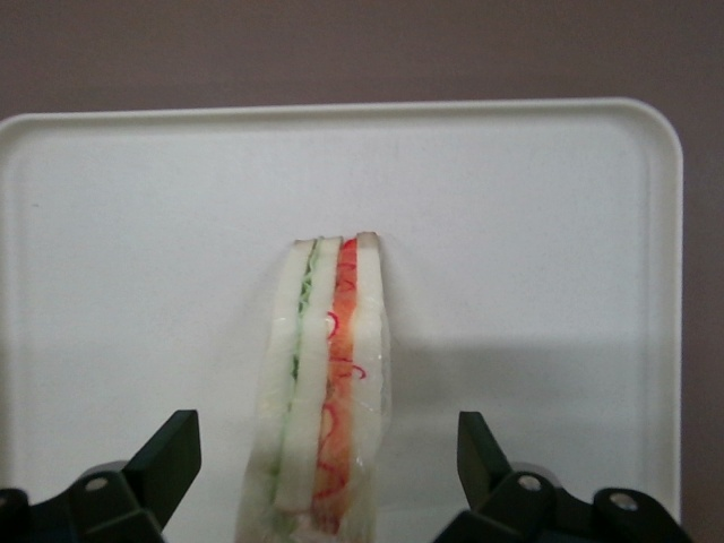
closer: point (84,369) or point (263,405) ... point (263,405)
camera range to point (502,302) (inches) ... 9.4
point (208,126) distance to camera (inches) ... 9.6
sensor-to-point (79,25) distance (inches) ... 9.7
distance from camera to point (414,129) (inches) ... 9.4
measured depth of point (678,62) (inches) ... 9.2
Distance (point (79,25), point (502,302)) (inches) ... 11.2
